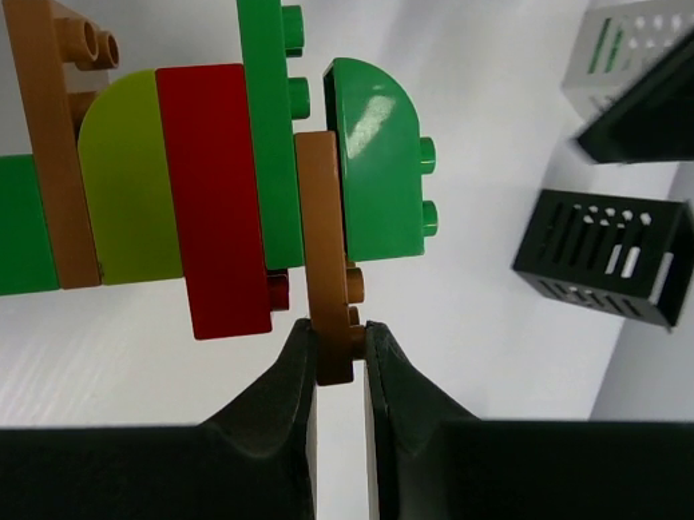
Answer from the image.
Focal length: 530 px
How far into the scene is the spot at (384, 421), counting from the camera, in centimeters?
8.0
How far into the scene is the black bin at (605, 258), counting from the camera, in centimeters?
37.6
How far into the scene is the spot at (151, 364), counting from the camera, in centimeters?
23.1
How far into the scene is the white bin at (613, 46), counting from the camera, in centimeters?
40.4
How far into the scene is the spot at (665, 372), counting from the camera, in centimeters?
63.1
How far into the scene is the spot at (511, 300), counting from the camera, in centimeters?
43.5
